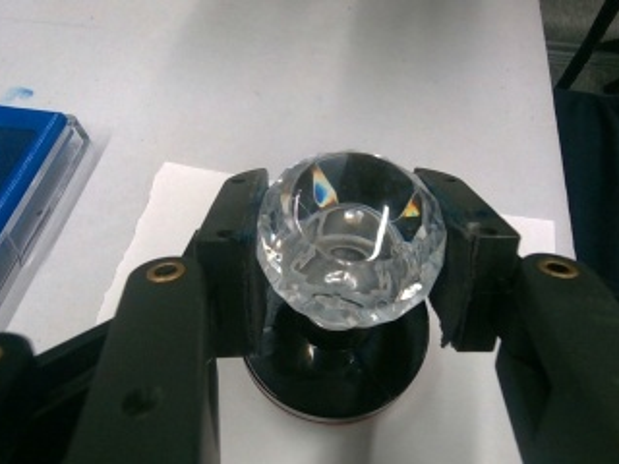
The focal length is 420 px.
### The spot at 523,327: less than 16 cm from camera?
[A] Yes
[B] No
[A] Yes

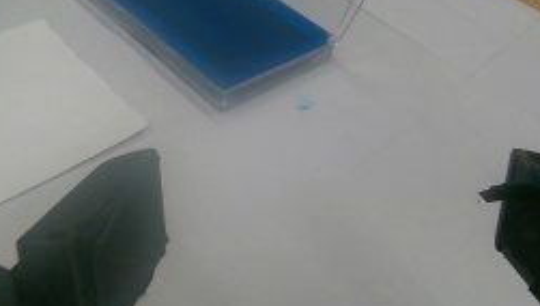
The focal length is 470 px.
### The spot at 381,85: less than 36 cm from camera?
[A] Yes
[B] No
[A] Yes

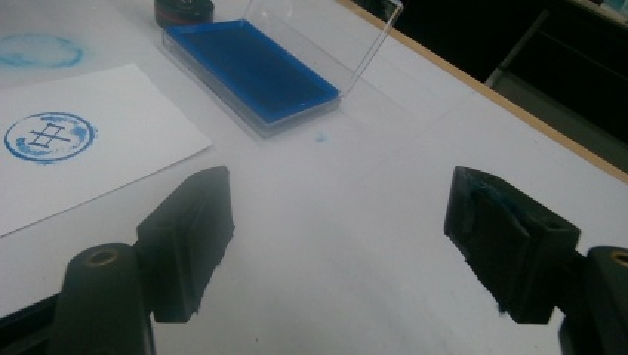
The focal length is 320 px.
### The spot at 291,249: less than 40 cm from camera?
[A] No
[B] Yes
[B] Yes

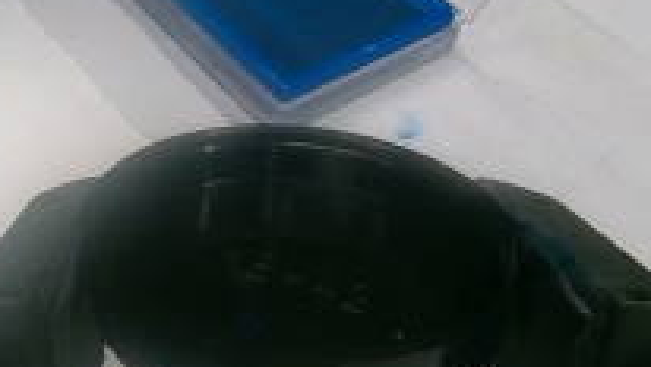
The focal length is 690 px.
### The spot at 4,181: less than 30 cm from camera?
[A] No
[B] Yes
[B] Yes

